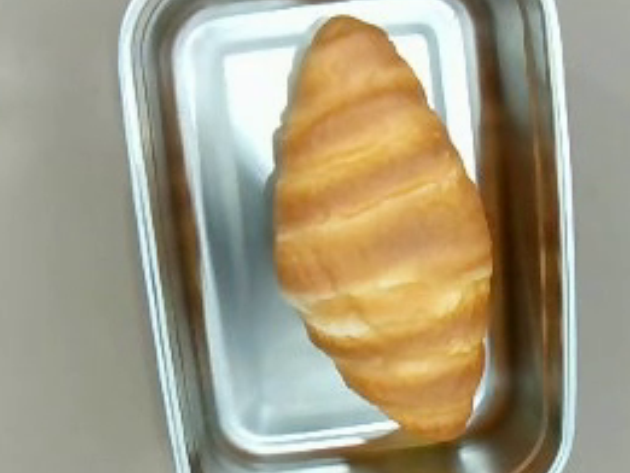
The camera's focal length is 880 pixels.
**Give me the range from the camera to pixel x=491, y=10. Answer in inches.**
10.9

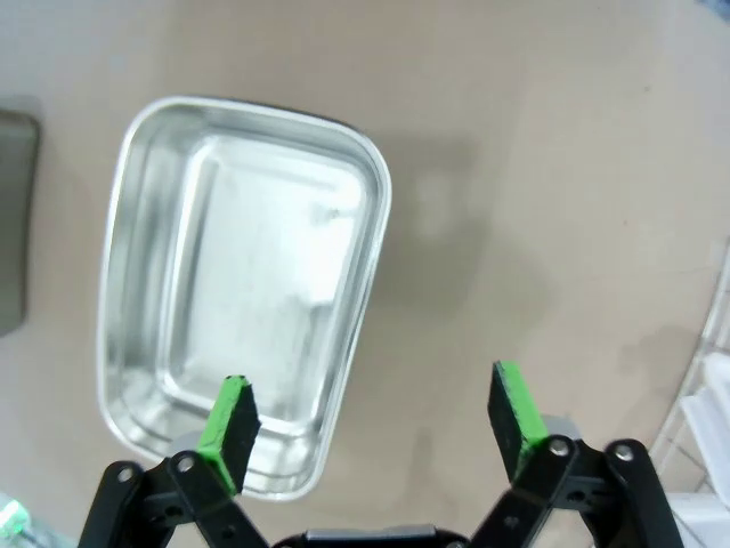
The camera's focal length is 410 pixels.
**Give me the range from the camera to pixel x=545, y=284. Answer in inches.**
8.6

